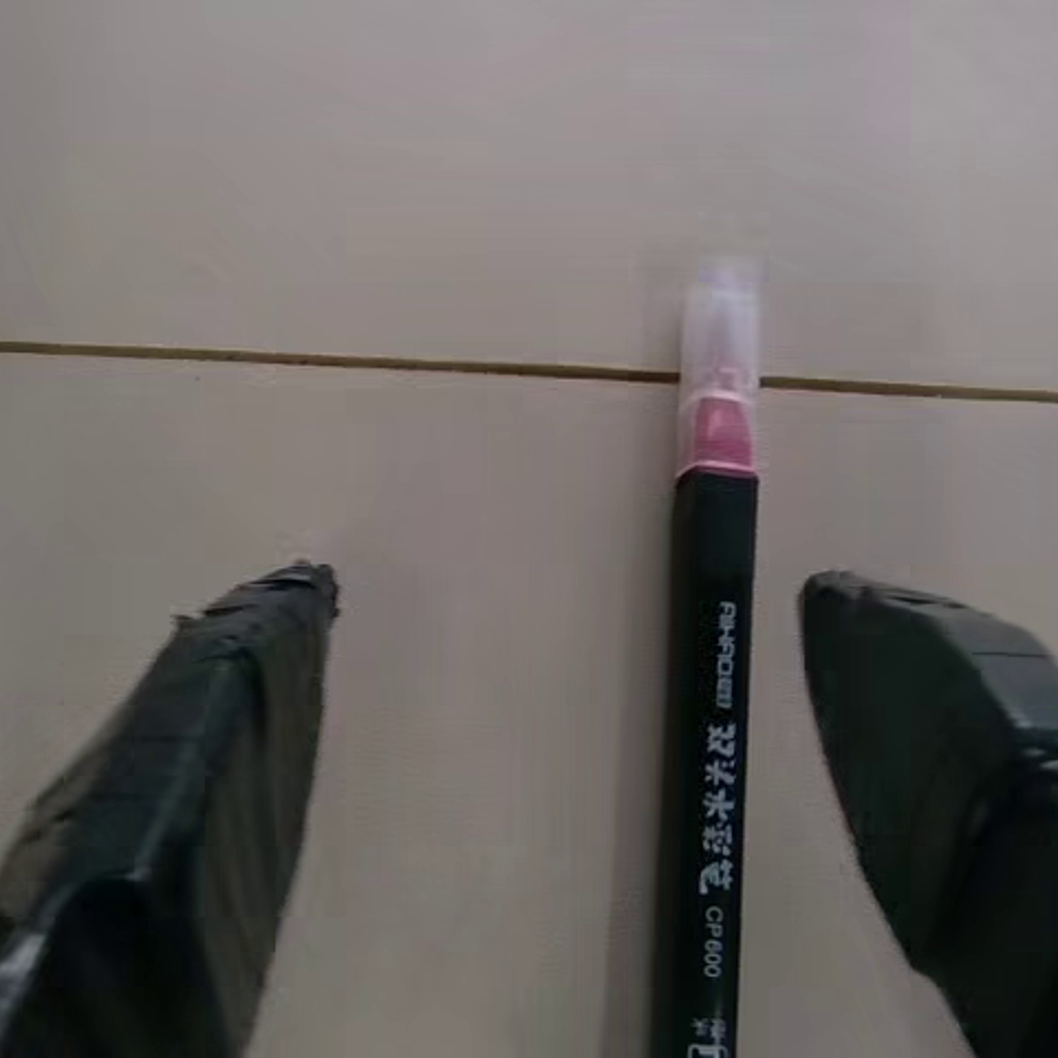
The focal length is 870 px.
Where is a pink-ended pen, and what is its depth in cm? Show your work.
Location: (715, 494)
Endpoints: (671, 659), (748, 661)
Apparent size = sqrt((748 - 671)^2 + (661 - 659)^2) = 77 px
Actual size ≈ 1.2 cm
Distance = focal length * actual size / apparent size = 870 * 1.2 / 77 = 13.6 cm
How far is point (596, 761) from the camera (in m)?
0.138
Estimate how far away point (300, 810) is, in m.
0.085
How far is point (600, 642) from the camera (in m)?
0.144
